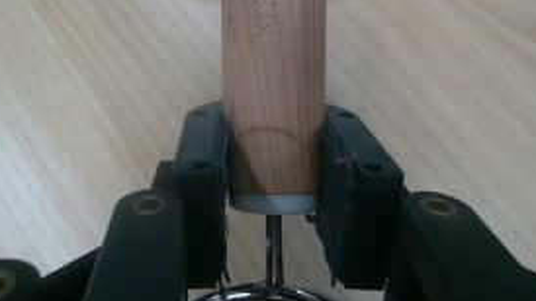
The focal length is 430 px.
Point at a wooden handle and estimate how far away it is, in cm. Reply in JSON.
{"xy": [274, 34], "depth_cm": 9.2}
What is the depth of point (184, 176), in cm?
7.6
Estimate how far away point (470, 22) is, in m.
0.183
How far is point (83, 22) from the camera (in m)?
0.171
